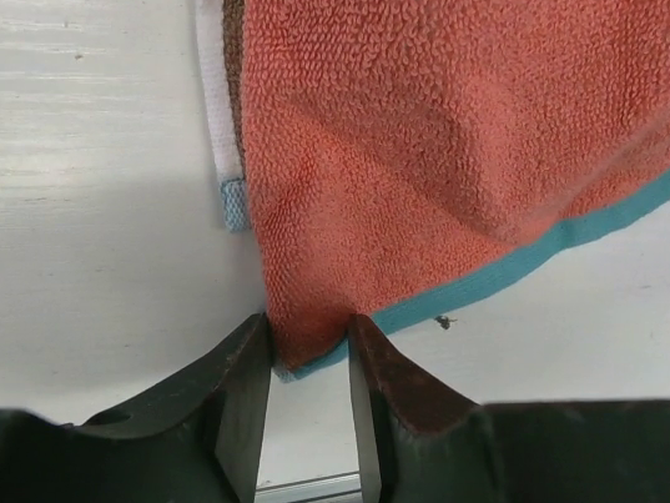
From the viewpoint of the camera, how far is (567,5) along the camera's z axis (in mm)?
122

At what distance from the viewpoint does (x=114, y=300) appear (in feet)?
0.434

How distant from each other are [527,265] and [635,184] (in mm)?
42

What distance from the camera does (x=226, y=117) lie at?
0.119 m

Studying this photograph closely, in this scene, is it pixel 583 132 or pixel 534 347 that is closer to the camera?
pixel 583 132

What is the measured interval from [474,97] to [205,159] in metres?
0.069

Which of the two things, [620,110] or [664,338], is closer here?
[620,110]

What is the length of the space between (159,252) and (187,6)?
60mm

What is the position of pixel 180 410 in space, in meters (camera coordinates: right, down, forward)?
(-0.025, 0.025, 0.076)

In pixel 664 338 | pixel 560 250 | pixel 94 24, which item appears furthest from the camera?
pixel 664 338

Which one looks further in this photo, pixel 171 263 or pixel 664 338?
pixel 664 338

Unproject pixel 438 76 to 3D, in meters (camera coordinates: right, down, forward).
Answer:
(0.024, -0.041, 0.117)

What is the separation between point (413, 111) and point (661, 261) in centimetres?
12.2

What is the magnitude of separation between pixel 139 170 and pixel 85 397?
7.4cm

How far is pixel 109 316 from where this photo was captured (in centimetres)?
13.4

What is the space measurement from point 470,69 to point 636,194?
8.0cm

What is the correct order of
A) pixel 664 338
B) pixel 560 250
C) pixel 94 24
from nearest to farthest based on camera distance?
1. pixel 94 24
2. pixel 560 250
3. pixel 664 338

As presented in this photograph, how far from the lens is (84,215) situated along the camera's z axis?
0.395ft

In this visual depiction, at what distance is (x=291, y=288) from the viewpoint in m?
0.136

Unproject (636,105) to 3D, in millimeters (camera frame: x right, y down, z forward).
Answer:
(83, -40, 136)

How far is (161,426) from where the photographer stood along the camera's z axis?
0.066m

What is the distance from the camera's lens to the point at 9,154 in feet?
0.362

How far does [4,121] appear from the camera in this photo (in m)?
0.107
